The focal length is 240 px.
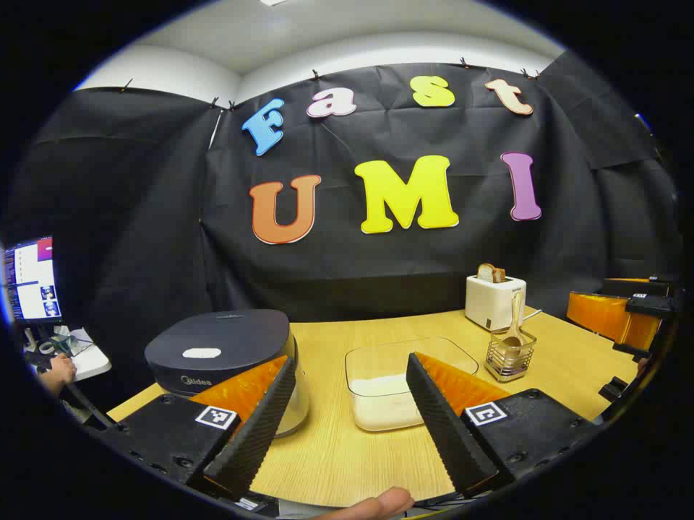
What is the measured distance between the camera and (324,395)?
357 millimetres

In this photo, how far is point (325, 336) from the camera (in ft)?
2.195

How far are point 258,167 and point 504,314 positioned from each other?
1.081m

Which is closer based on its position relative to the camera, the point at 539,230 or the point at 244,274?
the point at 539,230

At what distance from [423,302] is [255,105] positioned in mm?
1328

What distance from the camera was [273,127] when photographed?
2.793 ft

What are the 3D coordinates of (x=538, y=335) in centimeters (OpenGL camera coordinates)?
(50.0, -22.5, -41.3)

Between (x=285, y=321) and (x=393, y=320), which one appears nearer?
(x=285, y=321)

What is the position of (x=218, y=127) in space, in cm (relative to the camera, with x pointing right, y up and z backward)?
(-70.1, 81.4, -89.6)

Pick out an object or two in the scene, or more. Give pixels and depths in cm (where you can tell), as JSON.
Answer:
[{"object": "white toaster", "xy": [496, 302], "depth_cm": 48.2}, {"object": "wooden spoon", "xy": [514, 328], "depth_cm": 32.0}, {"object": "rice cooker", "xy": [225, 361], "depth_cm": 19.0}, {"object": "desk", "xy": [341, 455]}]

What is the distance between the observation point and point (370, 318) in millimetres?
811

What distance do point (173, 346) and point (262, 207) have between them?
0.752 meters

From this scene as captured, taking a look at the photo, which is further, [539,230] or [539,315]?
[539,230]

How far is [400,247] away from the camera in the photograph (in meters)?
0.746

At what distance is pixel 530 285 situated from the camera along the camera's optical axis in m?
0.614

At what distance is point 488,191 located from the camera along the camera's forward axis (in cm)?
62.6

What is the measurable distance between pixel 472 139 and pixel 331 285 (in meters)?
0.797

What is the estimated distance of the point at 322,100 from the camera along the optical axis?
78.0 centimetres
